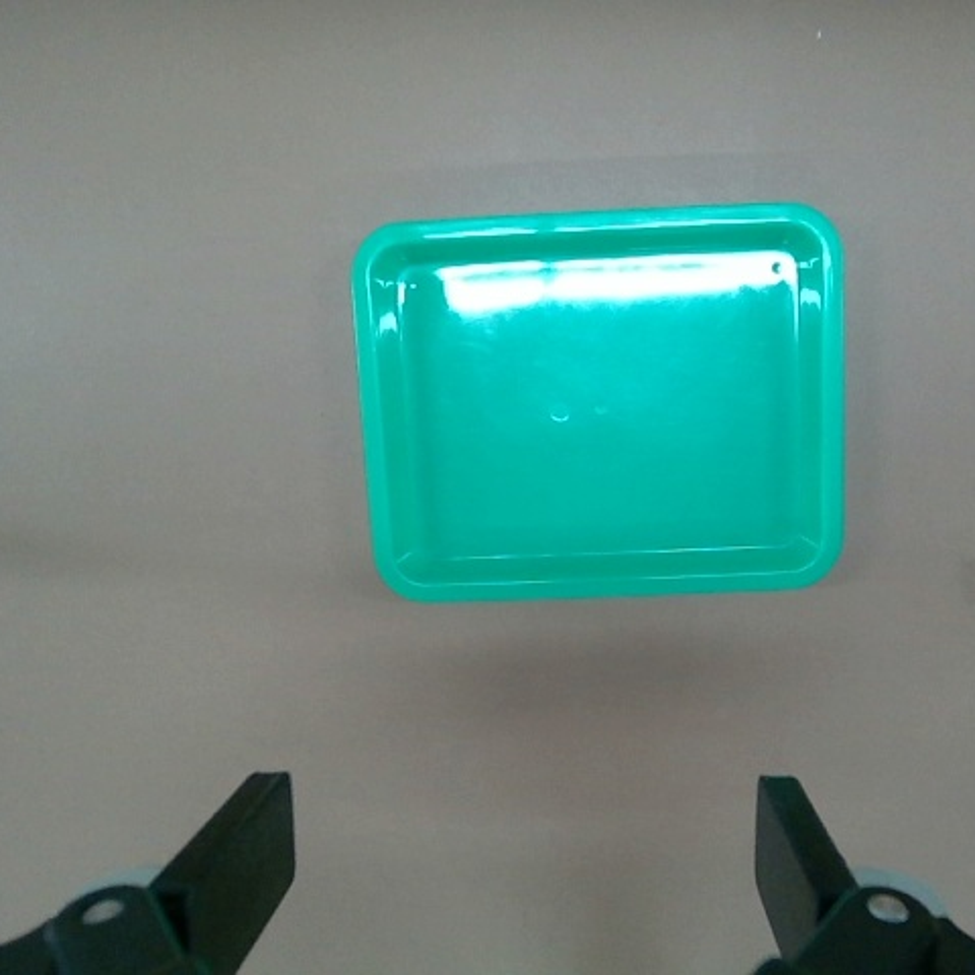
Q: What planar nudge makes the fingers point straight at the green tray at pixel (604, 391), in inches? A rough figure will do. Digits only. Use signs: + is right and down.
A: 1, -4
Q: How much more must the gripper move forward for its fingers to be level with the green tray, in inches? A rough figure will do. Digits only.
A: 16
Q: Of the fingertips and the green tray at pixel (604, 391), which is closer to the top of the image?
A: the green tray at pixel (604, 391)
